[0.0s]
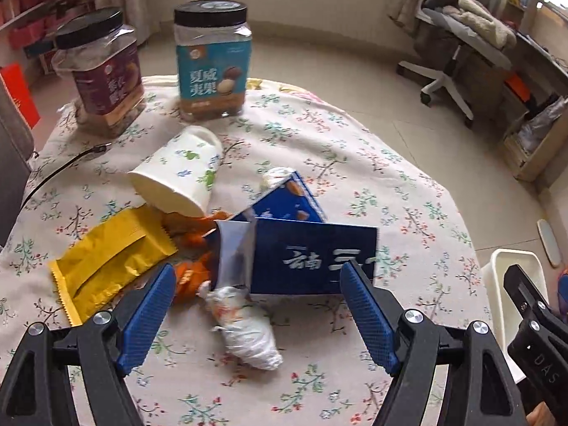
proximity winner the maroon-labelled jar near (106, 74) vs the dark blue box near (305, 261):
the dark blue box
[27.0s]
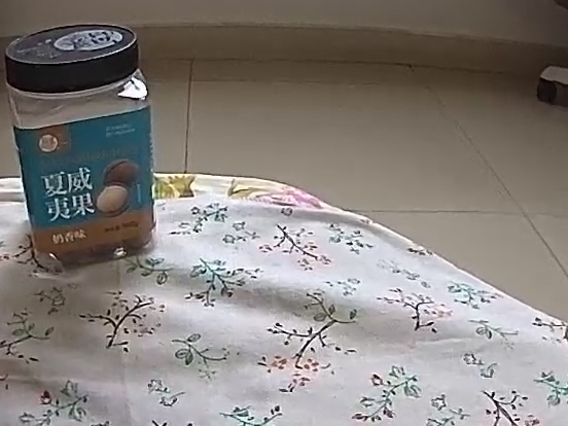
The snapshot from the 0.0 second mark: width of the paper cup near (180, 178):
0.09 meters
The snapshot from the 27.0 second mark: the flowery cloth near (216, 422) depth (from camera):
0.36 meters
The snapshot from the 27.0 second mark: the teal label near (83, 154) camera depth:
0.41 meters
